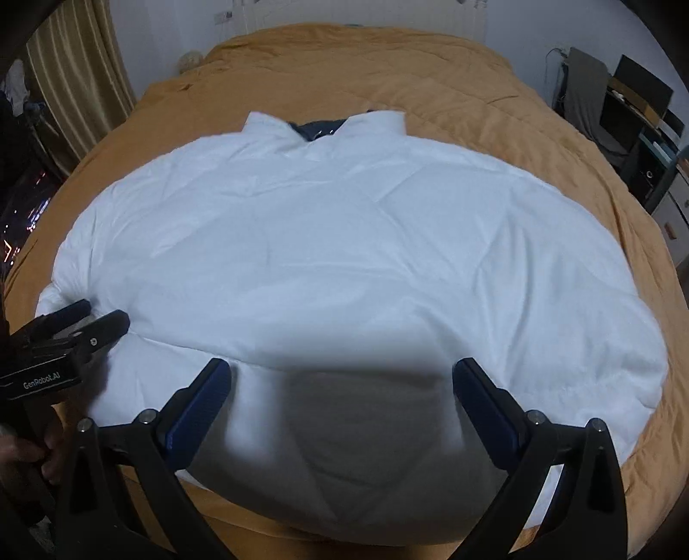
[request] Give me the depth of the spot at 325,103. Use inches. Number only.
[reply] 18.1
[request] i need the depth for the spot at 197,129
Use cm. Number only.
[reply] 43.8
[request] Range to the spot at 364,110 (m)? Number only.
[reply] 0.434
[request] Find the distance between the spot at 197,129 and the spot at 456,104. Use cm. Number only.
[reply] 56.8
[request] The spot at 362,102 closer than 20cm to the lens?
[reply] Nope.
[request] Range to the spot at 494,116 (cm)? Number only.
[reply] 44.4
